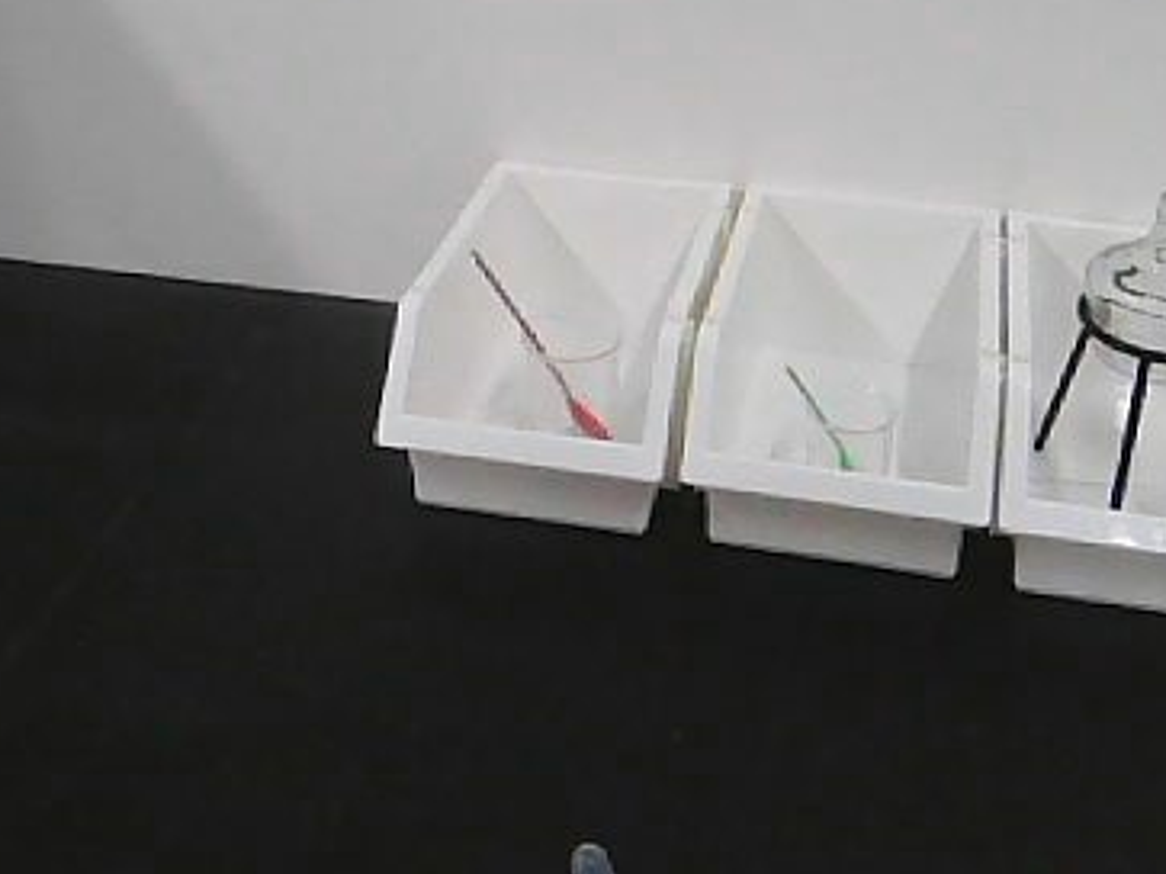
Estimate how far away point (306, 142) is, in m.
1.04
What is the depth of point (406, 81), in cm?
100.8
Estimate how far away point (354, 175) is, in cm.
103.9
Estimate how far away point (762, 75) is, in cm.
95.2
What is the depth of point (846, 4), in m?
0.92
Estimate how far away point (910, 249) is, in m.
0.96
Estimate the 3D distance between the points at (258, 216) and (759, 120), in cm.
35.1
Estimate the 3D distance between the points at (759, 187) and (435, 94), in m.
0.21
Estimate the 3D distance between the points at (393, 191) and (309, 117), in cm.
7.2
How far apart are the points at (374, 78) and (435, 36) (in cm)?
5.3
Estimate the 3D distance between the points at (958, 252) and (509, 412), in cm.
28.7
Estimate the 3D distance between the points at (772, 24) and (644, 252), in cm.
16.9
